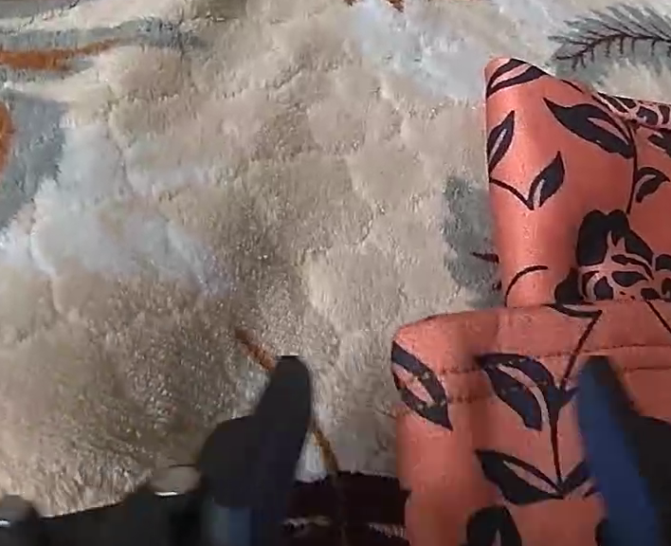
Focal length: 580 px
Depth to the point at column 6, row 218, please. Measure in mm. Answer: 128mm
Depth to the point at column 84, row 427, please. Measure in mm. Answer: 112mm
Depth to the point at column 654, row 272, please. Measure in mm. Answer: 177mm
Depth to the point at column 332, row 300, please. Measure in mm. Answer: 162mm
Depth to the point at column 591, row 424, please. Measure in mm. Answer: 100mm
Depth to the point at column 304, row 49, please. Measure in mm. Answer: 197mm
